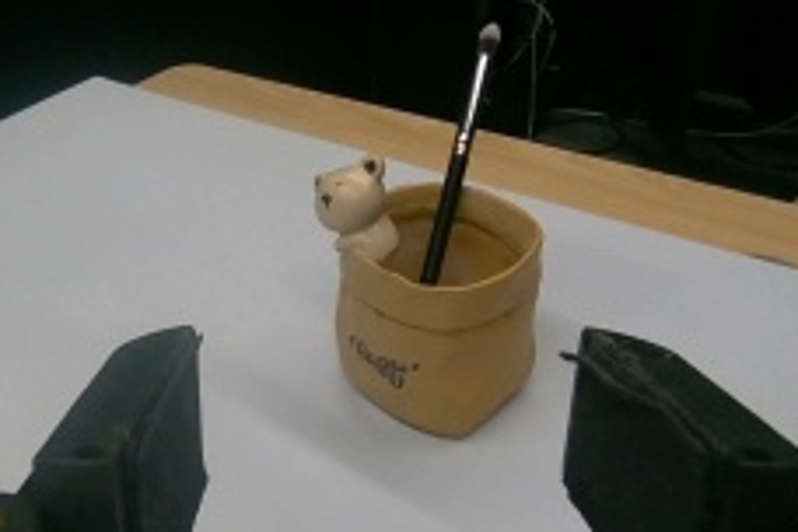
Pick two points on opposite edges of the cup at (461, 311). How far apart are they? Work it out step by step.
Actual size ≈ 7.6 cm
Opposite edges: (337, 301), (532, 317)
Size in pixels = √((532 - 337)² + (317 - 301)²) = 196 px
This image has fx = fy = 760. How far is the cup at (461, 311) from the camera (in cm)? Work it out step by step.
Depth = focal length × actual size / size in pixels = 760 × 7.6 / 196 = 29.5 cm
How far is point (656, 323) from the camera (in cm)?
35.3
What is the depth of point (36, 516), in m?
0.07
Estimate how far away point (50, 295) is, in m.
0.42
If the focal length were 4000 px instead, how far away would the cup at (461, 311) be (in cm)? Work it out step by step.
Depth = focal length × actual size / size in pixels = 4000 × 7.6 / 196 = 155.1 cm
